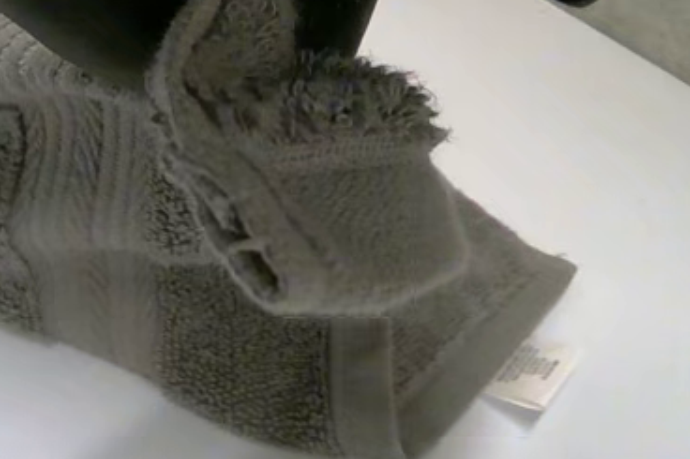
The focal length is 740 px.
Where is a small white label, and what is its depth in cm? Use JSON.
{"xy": [529, 373], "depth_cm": 40.3}
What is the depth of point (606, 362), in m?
0.42
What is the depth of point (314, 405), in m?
0.34
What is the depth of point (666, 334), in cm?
44.5
